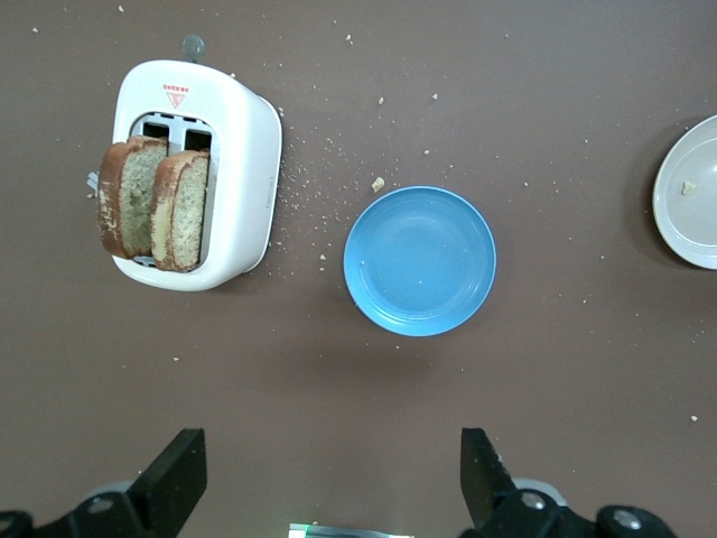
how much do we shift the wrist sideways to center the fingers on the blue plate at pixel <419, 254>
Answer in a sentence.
To be in line with the blue plate at pixel <419, 254>, the fingertips should slide 8.5 centimeters to the right.
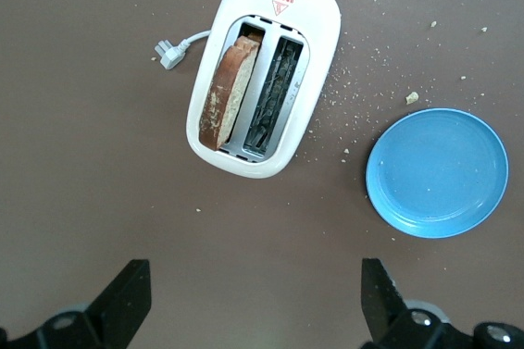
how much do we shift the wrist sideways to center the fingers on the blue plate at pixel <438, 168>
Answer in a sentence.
To be in line with the blue plate at pixel <438, 168>, the fingertips should slide 24.4 centimeters to the right.
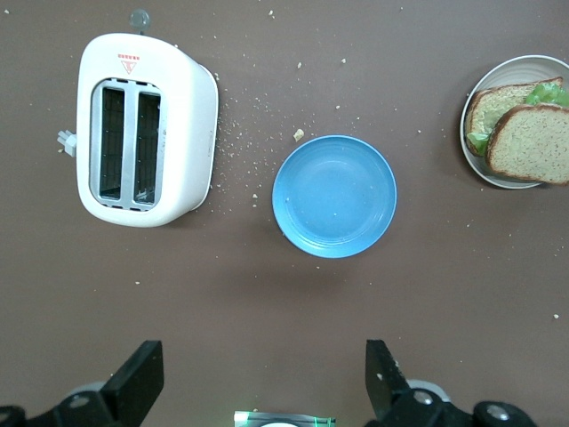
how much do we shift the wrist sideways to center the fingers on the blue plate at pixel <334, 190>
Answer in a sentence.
To be in line with the blue plate at pixel <334, 190>, the fingertips should slide 8.6 centimeters to the right.
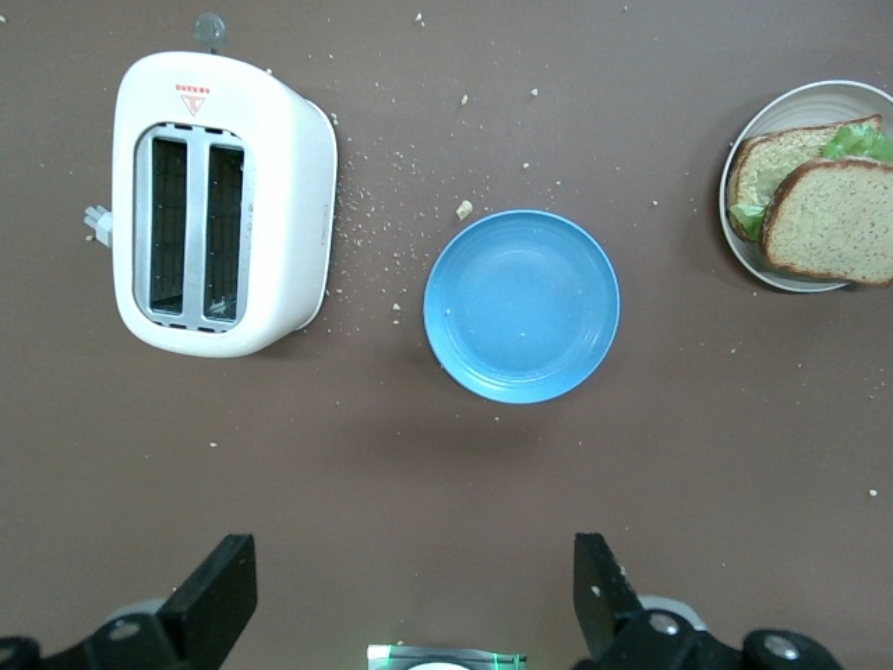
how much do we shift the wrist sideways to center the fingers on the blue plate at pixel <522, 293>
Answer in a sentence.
To be in line with the blue plate at pixel <522, 293>, the fingertips should slide 8.3 centimeters to the right.
